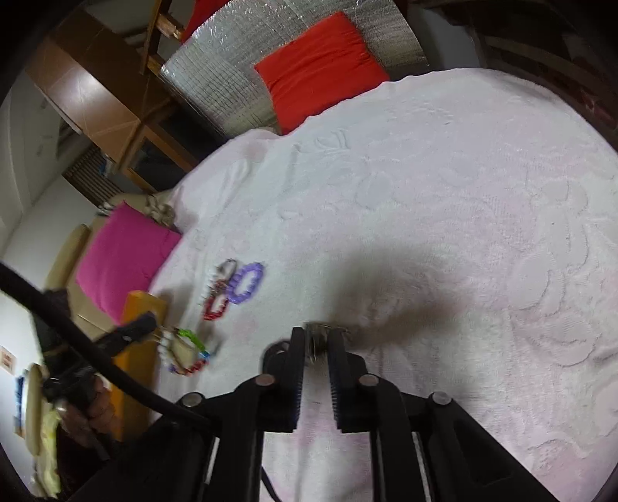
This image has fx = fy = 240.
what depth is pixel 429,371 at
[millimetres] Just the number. 128
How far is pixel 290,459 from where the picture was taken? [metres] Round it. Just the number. 0.14
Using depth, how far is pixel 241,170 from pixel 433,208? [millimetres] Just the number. 516
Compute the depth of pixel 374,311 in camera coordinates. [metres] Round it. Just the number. 0.17
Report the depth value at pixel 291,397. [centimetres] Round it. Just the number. 8
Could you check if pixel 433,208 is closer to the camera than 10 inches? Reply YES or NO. YES
